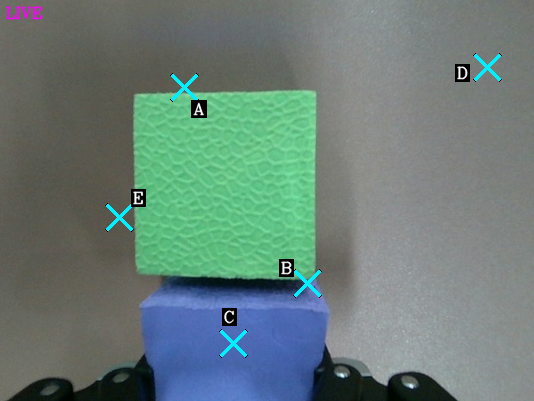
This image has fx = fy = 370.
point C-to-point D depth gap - 0.051 m
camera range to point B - 0.130 m
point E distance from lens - 0.182 m
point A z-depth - 0.177 m
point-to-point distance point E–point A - 0.072 m
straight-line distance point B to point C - 0.034 m
